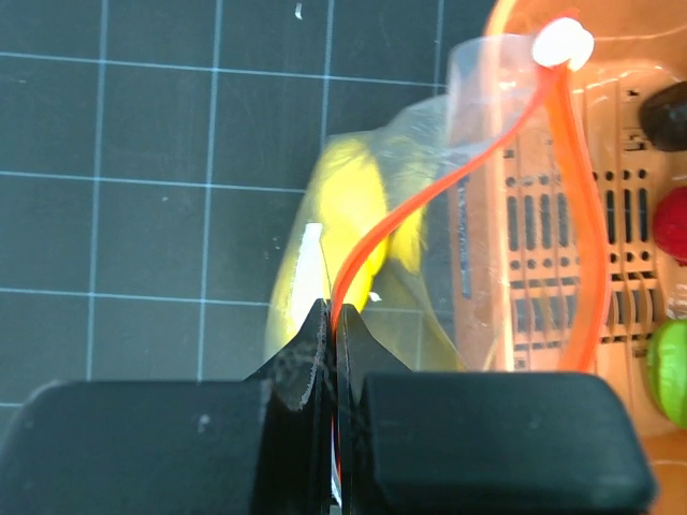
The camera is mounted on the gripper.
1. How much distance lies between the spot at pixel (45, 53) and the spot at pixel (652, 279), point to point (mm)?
About 600 millimetres
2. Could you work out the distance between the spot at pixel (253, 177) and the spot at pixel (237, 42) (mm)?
About 126 millimetres
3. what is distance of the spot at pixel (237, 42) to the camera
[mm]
About 387 millimetres
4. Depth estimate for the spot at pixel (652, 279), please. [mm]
About 393 millimetres
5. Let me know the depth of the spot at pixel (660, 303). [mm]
About 393 millimetres
